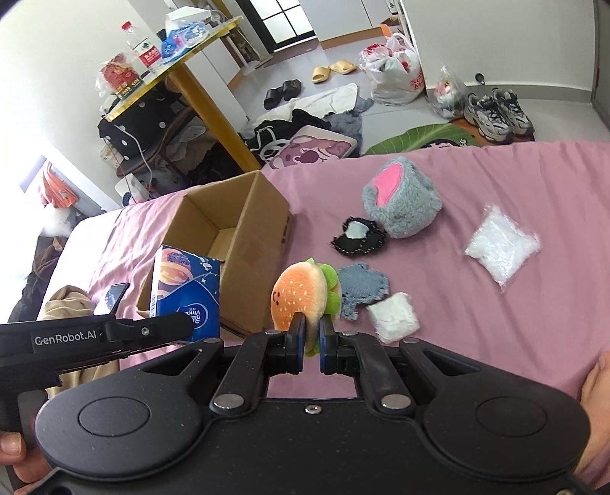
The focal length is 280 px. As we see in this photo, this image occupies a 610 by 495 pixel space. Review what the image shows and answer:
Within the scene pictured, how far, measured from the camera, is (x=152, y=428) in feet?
0.136

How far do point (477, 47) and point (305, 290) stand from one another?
1.288 metres

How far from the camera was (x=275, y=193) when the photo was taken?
0.366 meters

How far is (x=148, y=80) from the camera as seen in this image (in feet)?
1.989

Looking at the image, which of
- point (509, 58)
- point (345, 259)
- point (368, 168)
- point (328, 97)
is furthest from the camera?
point (328, 97)

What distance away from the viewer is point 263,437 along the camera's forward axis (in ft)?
0.149

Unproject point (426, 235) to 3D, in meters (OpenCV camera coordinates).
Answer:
(0.128, -0.018, 0.305)

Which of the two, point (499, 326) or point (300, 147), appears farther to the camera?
point (300, 147)

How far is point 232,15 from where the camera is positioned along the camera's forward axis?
206.8 centimetres

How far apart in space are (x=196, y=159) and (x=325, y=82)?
94.2 cm

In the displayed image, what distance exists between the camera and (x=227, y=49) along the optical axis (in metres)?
2.192

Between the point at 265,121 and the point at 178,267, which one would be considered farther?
the point at 265,121

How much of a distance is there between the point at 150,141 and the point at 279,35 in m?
2.177

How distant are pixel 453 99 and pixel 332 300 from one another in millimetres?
1138

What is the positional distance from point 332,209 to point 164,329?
0.292m

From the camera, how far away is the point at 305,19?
6.974 ft

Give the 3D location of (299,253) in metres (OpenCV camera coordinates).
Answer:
(-0.019, 0.002, 0.368)

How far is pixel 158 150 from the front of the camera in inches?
42.40

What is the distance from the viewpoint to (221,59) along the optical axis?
2.122 meters

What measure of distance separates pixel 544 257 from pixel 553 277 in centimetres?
2.5

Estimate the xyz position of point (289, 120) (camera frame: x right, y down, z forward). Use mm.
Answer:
(-135, -726, 1453)

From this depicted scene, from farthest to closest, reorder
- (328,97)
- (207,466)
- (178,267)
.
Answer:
(328,97) > (178,267) > (207,466)

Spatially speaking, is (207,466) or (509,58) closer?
(207,466)
